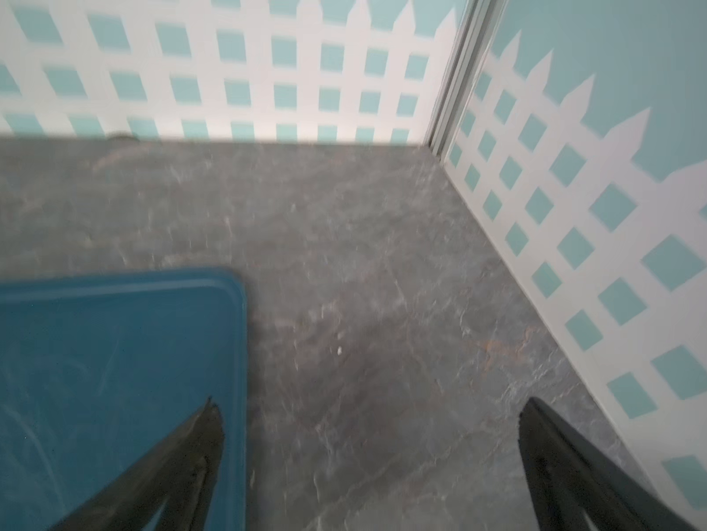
Does the TCP fall short of the blue tray @ (86, 362) after 60 mm along its heading? Return JSON. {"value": true}
Compute the lateral displacement of the blue tray @ (86, 362) from the center of the fingertips. Use mm. Return JSON. Use signs: + is right. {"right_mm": -188}
